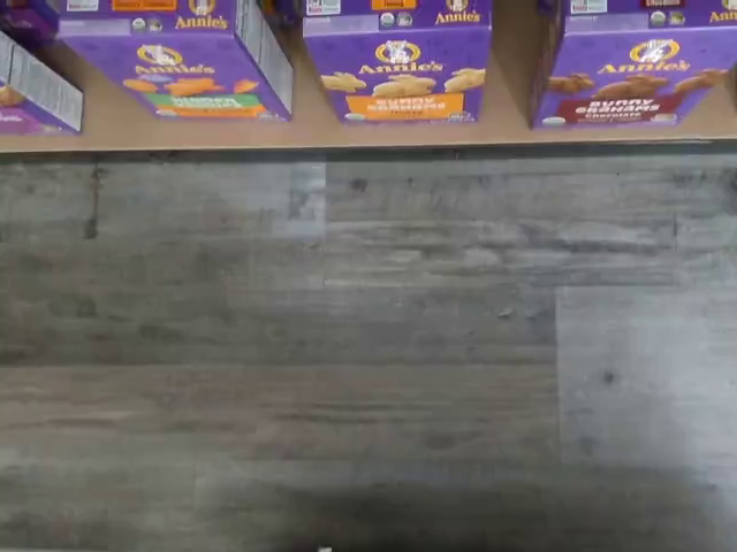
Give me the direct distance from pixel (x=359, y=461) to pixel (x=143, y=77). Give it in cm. 42.8
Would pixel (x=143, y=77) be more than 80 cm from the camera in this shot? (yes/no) no
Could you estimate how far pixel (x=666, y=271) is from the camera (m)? 0.723
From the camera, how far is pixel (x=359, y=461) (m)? 0.733
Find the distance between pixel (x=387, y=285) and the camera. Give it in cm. 75.0
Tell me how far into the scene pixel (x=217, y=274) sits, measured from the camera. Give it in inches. 30.3
